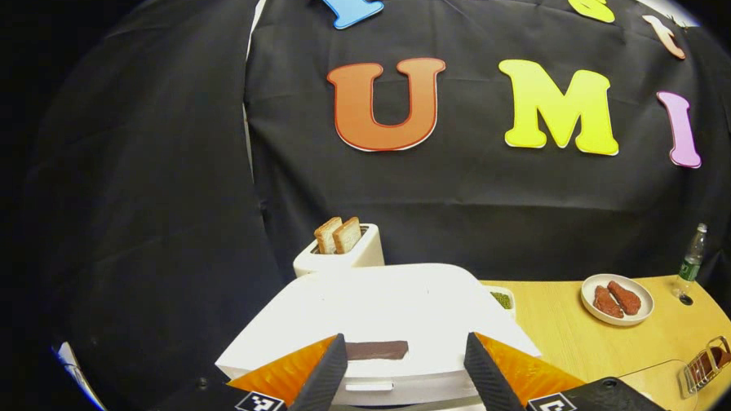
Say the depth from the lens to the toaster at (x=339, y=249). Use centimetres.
It's 49.9 cm away.

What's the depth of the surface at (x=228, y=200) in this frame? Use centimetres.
The depth is 70.9 cm.

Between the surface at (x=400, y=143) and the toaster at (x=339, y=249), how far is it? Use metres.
0.352 m or so.

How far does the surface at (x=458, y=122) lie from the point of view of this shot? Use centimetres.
I'd say 60.6 cm.

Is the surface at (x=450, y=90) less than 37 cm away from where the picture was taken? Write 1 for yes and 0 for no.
0

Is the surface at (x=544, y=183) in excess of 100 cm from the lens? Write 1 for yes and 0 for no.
0

